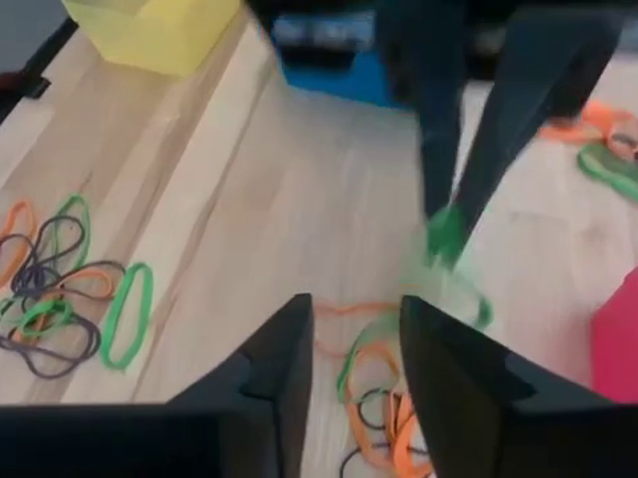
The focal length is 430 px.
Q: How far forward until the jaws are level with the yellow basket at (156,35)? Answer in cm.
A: 33.6
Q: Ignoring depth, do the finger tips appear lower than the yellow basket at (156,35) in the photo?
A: yes
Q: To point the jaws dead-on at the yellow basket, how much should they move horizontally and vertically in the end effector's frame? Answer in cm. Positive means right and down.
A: -15.7, -9.4
